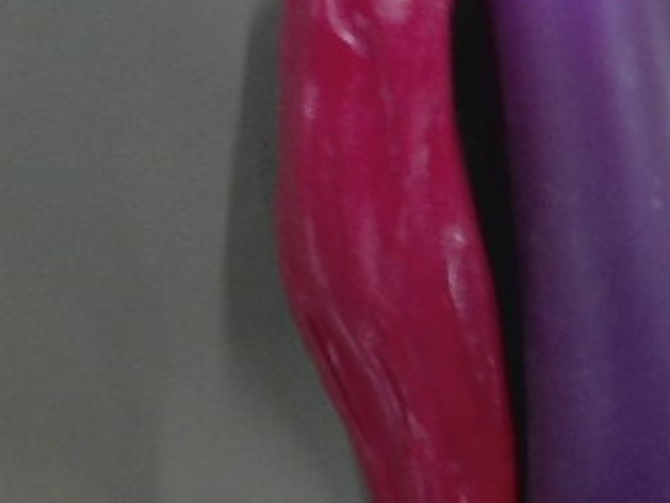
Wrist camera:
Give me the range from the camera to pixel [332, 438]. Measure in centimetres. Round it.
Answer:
It's about 20 cm away.
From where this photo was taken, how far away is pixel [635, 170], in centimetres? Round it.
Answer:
That's 16 cm.
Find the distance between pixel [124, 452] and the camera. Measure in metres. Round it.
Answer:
0.21 m or so.
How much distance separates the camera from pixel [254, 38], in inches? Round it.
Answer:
That's 8 in.
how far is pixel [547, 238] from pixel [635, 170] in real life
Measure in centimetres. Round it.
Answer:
It's about 2 cm.
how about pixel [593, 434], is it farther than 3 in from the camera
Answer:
yes
